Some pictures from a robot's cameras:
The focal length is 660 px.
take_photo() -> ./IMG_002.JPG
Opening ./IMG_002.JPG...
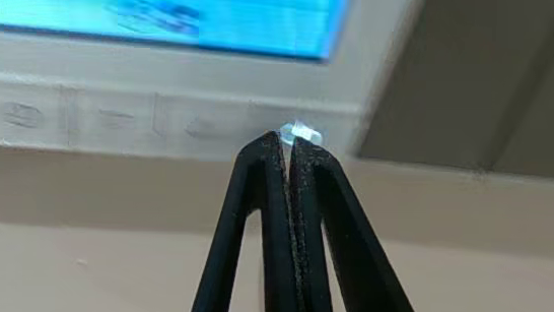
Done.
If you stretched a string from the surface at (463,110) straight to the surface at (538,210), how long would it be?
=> about 5.4 cm
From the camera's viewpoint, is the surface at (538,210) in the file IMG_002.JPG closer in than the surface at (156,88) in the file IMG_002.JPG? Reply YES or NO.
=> NO
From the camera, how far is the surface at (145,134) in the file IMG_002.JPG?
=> about 11.7 cm
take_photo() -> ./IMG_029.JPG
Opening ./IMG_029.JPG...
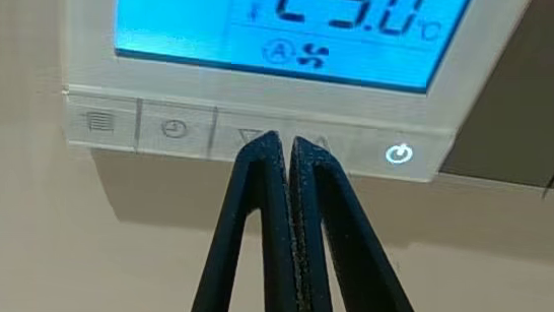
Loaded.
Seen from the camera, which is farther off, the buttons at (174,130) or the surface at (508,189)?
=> the surface at (508,189)
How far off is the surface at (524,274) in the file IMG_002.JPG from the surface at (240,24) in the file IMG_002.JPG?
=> about 12.0 cm
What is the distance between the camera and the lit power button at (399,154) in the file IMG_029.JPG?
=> about 14.7 cm
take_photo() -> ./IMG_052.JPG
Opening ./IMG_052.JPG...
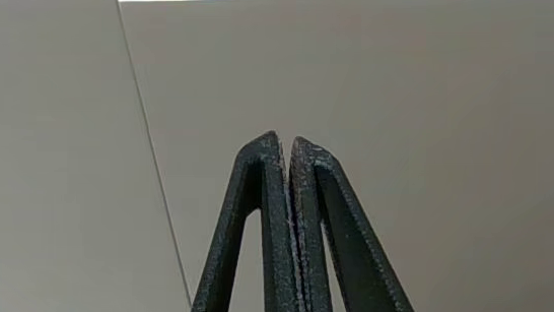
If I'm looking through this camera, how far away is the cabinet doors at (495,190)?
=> about 36.2 cm
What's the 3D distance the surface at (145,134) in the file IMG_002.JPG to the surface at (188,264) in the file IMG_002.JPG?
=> about 6.1 cm
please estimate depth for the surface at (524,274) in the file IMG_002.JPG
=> about 18.4 cm
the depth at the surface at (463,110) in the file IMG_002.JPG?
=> about 12.5 cm
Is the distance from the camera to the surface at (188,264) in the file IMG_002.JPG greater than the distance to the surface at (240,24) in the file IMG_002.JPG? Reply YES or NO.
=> YES
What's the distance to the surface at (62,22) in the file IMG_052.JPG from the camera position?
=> about 30.8 cm
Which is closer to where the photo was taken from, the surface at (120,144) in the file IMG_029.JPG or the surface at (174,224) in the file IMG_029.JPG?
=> the surface at (120,144) in the file IMG_029.JPG
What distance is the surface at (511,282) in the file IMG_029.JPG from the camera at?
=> about 20.5 cm
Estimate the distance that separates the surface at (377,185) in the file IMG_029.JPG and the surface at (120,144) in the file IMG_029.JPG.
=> about 6.9 cm
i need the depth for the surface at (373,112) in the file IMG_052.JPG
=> about 33.1 cm
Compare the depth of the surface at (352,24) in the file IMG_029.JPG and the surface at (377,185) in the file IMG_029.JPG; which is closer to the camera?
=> the surface at (352,24) in the file IMG_029.JPG
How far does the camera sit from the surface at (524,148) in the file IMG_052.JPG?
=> about 34.1 cm
